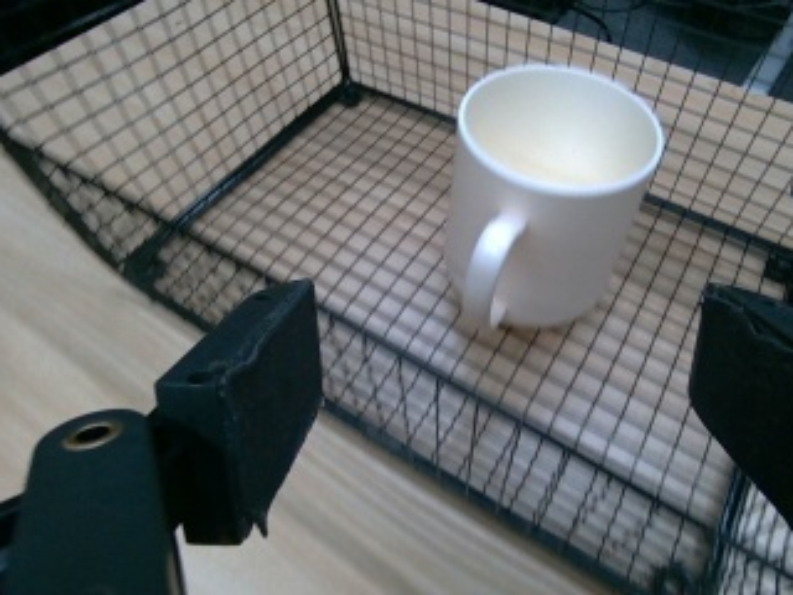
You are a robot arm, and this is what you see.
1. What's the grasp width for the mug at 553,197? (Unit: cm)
I'd estimate 7.4 centimeters.
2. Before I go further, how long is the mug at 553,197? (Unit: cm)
Roughly 11.5 centimeters at its longest.
